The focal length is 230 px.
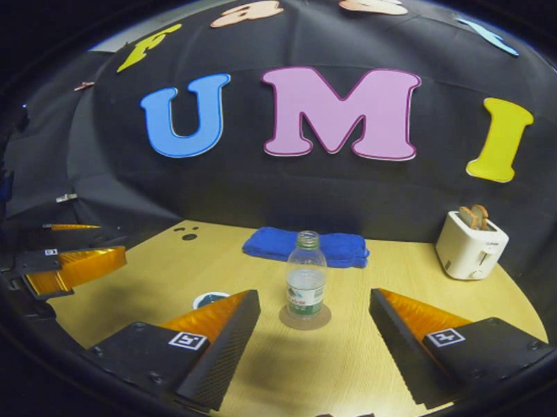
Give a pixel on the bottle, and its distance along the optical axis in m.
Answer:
(306, 282), 0.309 m

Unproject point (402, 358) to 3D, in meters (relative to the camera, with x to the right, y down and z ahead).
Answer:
(0.056, 0.083, 0.071)

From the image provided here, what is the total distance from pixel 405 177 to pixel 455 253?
27.3cm

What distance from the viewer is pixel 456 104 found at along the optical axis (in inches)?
15.59

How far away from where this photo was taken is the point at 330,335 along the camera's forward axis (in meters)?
0.326

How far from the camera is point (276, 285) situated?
491 millimetres

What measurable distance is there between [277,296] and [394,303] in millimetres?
381

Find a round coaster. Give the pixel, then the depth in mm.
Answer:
(304, 318), 362 mm

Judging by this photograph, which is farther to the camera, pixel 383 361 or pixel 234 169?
pixel 234 169

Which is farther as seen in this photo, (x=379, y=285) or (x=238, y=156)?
(x=238, y=156)

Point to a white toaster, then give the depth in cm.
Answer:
(472, 248), 37.2 cm

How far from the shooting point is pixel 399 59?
392 mm

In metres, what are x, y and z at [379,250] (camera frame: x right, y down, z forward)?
(0.295, 0.142, 0.596)

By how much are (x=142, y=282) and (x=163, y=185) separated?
369mm

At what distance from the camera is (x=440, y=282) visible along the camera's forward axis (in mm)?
417

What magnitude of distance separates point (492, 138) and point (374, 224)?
49.3 cm

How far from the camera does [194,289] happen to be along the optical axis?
1.546 feet

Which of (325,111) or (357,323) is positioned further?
(325,111)

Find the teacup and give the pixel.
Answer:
(208,299)

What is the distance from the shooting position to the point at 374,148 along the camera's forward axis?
519 millimetres

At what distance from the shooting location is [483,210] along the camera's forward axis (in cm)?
43.7
